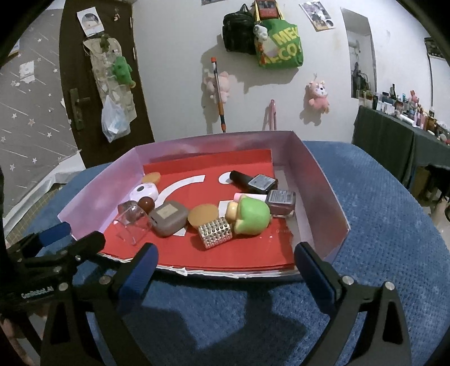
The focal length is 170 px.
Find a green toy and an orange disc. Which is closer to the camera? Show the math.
Green toy: pixel (252, 215), depth ≈ 16.7 cm
Orange disc: pixel (204, 215), depth ≈ 19.7 cm
Depths: 16.7 < 19.7
Closer: green toy
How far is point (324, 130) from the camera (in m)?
1.174
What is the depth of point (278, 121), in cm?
121.9
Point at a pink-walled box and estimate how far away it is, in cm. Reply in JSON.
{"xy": [323, 183], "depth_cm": 14.1}
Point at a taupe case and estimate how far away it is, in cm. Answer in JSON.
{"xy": [169, 218], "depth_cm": 19.6}
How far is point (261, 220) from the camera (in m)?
0.169
